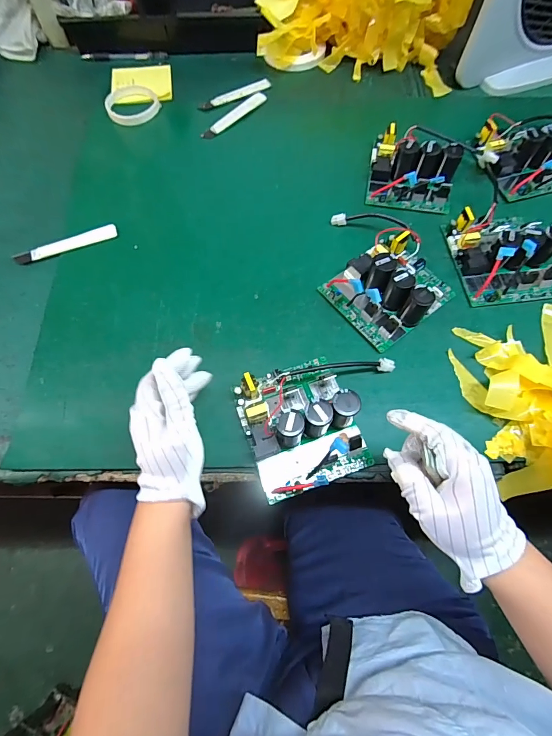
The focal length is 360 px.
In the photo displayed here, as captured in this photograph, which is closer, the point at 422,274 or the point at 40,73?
the point at 422,274

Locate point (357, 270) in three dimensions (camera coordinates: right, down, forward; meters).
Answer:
(0.106, -0.127, 0.474)

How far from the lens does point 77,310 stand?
47.7 cm

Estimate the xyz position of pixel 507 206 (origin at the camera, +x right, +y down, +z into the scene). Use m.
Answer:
(0.346, -0.241, 0.544)

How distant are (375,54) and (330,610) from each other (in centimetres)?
88.7

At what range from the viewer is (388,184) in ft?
1.76

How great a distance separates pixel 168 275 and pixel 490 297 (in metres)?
0.43

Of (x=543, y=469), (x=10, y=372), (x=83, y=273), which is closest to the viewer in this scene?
(x=543, y=469)

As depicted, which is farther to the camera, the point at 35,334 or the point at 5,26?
the point at 5,26

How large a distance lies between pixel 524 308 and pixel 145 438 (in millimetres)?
486

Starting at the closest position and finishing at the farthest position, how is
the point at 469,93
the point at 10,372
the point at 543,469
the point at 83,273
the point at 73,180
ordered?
the point at 543,469
the point at 10,372
the point at 83,273
the point at 73,180
the point at 469,93

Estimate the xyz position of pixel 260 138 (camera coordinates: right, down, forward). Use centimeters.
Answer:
(-2.6, -38.4, 60.9)

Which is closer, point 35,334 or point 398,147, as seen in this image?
point 35,334

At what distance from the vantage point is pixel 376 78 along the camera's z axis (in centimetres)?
66.3

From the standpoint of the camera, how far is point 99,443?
41.2 cm

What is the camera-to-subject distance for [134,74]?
2.217 feet

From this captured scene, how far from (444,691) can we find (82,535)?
0.39 metres

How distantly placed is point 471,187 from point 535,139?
94 millimetres

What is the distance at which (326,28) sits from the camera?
0.66m

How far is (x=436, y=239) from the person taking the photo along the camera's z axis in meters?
0.52

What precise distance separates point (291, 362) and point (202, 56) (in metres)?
0.66

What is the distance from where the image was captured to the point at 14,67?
692 mm

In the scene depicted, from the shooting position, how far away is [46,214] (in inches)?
21.50
